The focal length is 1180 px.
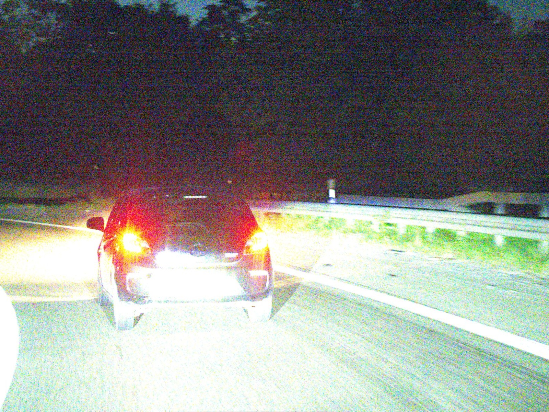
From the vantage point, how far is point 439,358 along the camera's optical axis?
35.1ft

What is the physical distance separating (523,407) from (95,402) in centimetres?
326

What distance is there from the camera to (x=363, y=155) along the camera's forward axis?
108ft

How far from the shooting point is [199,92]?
150ft

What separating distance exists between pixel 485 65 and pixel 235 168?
46.2 meters

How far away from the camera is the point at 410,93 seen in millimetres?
30414

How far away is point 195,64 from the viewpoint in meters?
45.4

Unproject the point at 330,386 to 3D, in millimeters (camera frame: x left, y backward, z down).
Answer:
(-449, -9498, 1441)

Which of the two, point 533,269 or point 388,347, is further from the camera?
point 533,269

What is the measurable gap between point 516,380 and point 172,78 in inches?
1444

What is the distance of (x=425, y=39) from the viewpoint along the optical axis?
3363cm

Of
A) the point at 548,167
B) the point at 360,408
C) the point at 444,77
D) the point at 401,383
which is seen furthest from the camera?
the point at 548,167

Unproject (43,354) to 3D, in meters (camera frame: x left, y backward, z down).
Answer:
(2.29, -11.64, 1.46)

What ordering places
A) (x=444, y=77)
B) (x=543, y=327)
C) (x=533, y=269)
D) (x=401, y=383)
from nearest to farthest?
(x=401, y=383)
(x=543, y=327)
(x=533, y=269)
(x=444, y=77)

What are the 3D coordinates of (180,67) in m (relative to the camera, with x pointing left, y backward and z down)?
(3.60, -44.89, -5.25)

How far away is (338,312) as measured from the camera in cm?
1415

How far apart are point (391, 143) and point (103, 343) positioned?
21.7 meters

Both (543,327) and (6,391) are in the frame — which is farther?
(543,327)

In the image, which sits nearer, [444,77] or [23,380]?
[23,380]

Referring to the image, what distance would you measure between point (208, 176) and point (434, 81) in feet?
154

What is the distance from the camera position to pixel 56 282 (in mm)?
19201

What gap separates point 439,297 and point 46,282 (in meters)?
6.77

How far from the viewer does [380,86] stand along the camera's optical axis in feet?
103
